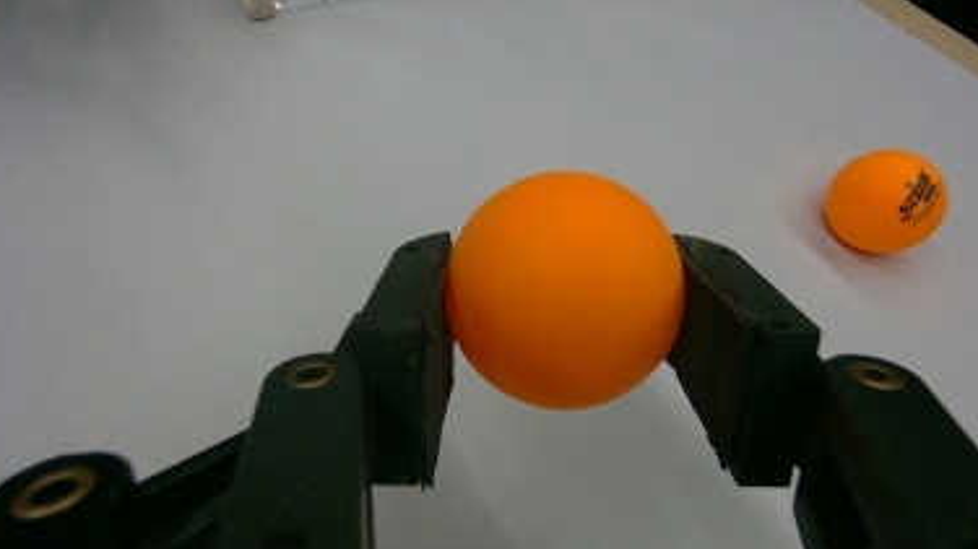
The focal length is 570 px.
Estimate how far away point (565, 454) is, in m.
0.161
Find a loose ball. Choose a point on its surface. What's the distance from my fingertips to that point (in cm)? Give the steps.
Where the fingertips would meet: at (558, 279), depth ≈ 11.2 cm
Loose ball: at (888, 201), depth ≈ 20.3 cm
Forward = object depth - fingertip depth = 20.3 - 11.2 = 9.1 cm
Right of the fingertips ≈ 12.6 cm
Down from the fingertips ≈ -2.2 cm
Total distance = sqrt(forward^2 + right^2 + down^2) = sqrt(9.1^2 + 12.6^2 + (-2.2)^2) = 15.7 cm
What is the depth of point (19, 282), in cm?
16.2
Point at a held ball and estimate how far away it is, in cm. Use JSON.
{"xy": [563, 290], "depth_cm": 7.9}
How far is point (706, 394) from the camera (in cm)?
8.3
